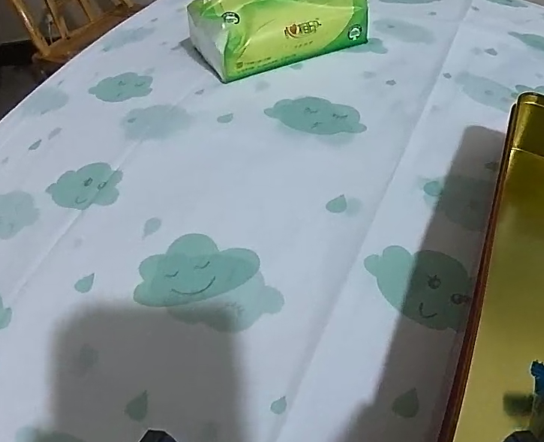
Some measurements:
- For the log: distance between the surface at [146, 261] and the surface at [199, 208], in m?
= 0.045
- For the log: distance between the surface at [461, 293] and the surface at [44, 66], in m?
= 1.492
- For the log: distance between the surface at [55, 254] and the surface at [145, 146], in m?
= 0.101
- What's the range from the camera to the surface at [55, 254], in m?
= 0.267
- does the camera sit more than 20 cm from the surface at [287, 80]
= Yes
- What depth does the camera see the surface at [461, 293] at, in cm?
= 21.3
